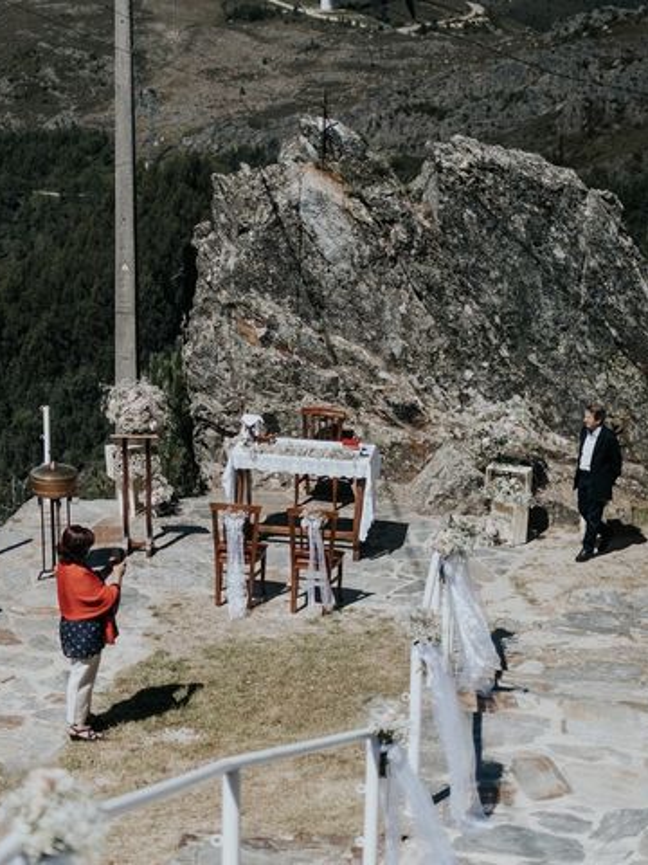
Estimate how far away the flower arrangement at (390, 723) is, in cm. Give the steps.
Endpoints: (390, 698), (391, 742)
True size ≈ 19.7 cm
Size in the image = √((391 − 390)² + (742 − 698)²) = 44 px
Focal length ≈ 1320 px
Depth = focal length × true size / size in the image = 1320 × 19.7 / 44 = 591.0 cm
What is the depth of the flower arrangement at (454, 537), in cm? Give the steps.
Endpoints: (432, 537), (477, 537)
True size ≈ 31.1 cm
Size in the image = 477 − 432 = 45 px
Depth = focal length × true size / size in the image = 1320 × 31.1 / 45 = 912.3 cm
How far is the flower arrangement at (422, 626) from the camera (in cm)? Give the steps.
Endpoints: (422, 608), (422, 643)
True size ≈ 20.6 cm
Size in the image = 643 − 608 = 35 px
Depth = focal length × true size / size in the image = 1320 × 20.6 / 35 = 776.9 cm
